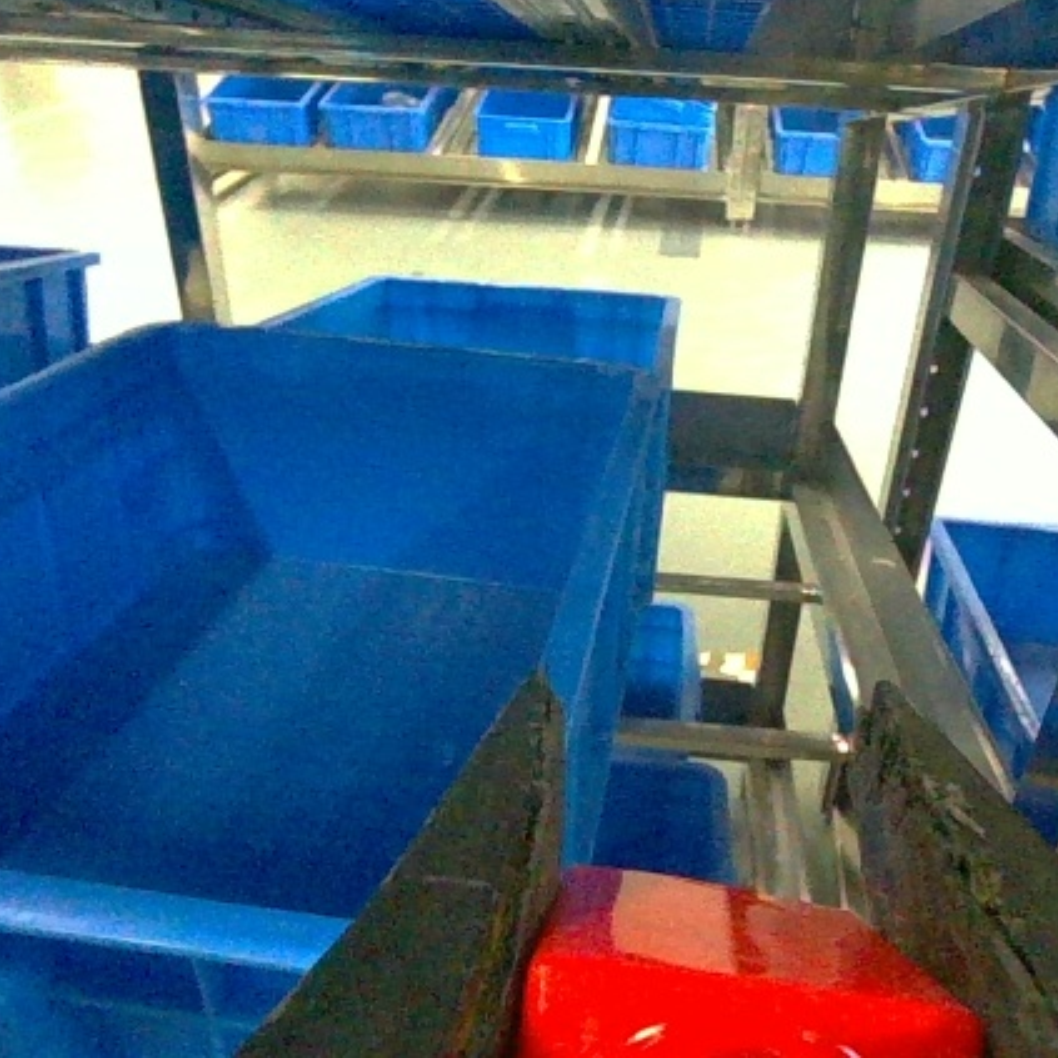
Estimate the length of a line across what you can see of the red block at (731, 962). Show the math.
Real size: about 3.2 cm
Opposite edges: (531, 962), (914, 962)
Size in the image = 914 - 531 = 383 px
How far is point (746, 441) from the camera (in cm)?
100.0
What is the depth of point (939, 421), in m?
0.98
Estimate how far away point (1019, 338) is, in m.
0.75
